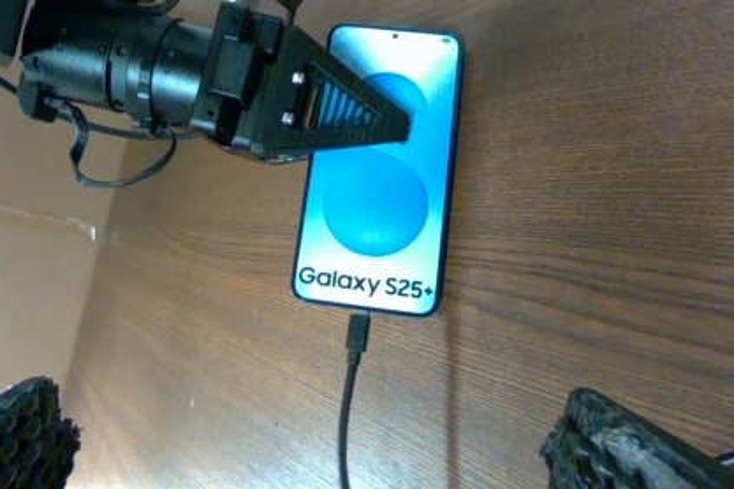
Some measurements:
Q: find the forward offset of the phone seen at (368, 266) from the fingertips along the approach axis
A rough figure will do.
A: 18 centimeters
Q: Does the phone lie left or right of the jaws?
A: right
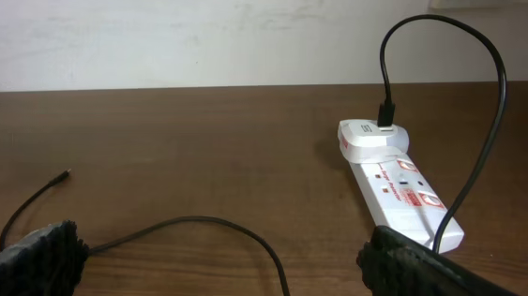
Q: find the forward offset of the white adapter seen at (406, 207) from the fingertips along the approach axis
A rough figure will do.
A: 16 centimeters
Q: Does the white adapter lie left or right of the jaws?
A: right
